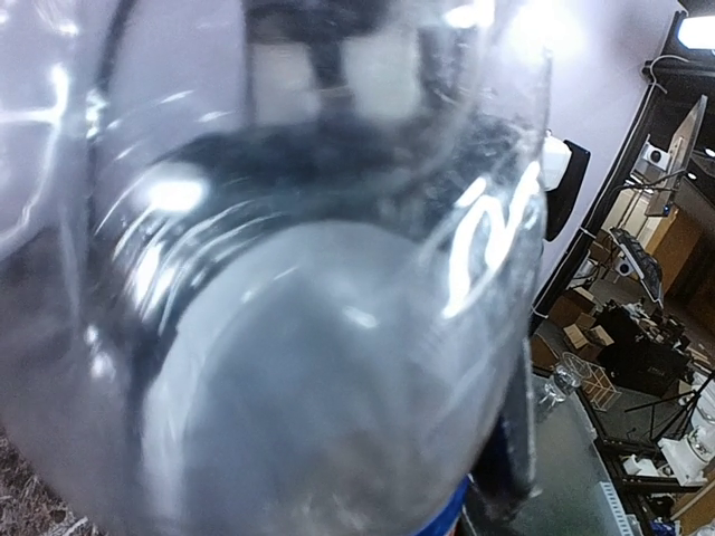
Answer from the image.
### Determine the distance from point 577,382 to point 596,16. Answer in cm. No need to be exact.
77

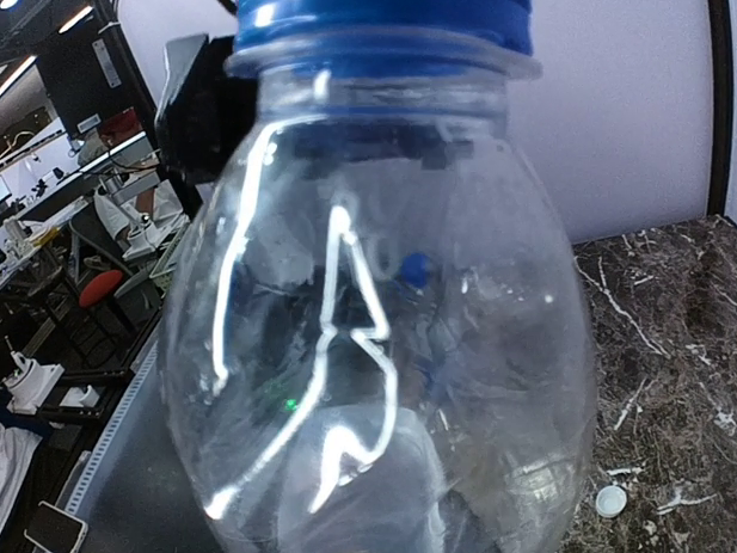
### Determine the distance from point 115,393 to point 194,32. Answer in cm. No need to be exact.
70

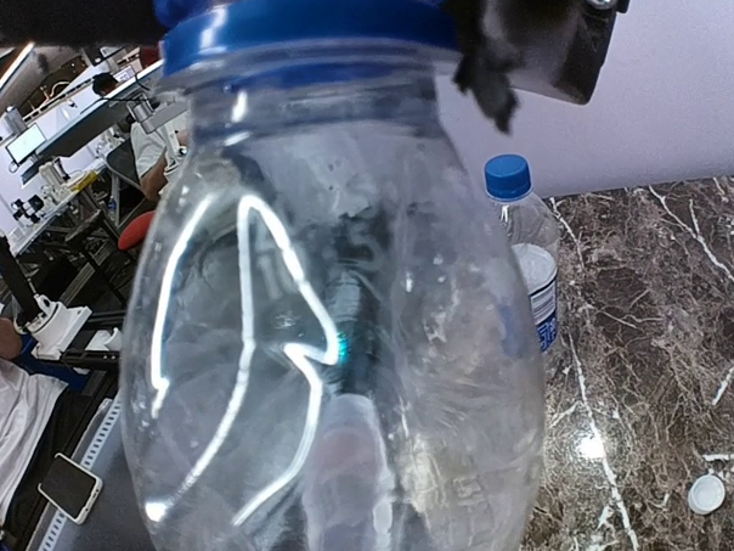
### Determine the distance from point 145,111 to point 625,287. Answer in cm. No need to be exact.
87

